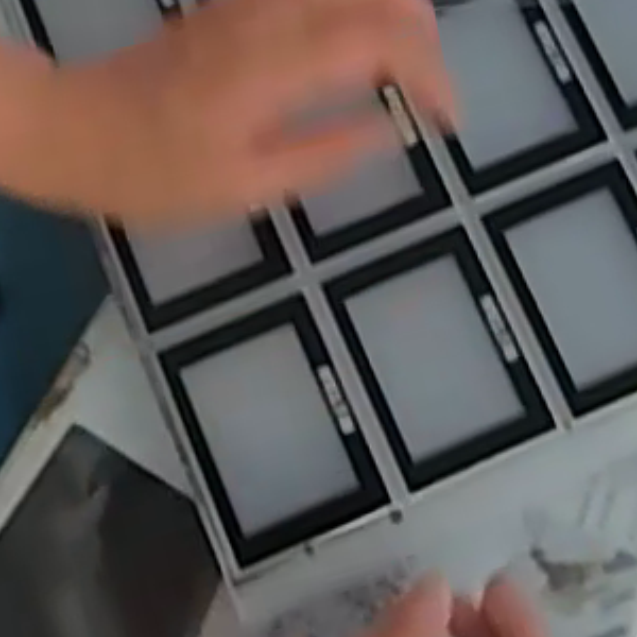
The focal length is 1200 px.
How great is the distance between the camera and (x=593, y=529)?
1.649 feet

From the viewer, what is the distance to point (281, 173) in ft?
1.313

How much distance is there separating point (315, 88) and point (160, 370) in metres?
0.139

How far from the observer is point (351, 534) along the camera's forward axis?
1.509 ft

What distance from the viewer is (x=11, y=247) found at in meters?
1.304

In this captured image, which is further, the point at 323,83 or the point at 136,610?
the point at 136,610

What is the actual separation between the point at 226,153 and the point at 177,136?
1.7 cm

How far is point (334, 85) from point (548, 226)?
12.9 centimetres

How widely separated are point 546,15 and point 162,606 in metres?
0.614

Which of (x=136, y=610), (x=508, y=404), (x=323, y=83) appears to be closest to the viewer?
(x=323, y=83)

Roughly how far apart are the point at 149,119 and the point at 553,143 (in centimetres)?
17.2

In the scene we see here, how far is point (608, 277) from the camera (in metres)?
0.468

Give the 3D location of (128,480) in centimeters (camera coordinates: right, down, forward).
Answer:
(-14.4, 12.0, 93.6)

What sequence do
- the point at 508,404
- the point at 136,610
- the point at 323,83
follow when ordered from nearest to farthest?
the point at 323,83, the point at 508,404, the point at 136,610

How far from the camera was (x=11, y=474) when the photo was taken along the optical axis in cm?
50.7

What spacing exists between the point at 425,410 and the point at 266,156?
4.97 inches

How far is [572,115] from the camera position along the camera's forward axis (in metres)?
0.476

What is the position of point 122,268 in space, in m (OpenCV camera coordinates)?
(-0.076, -0.020, 0.465)

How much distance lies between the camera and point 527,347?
0.465 m

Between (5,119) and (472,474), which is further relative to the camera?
(472,474)

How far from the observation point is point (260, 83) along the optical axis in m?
0.379

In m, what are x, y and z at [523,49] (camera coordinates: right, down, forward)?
(0.084, -0.109, 0.479)

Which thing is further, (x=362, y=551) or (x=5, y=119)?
(x=362, y=551)
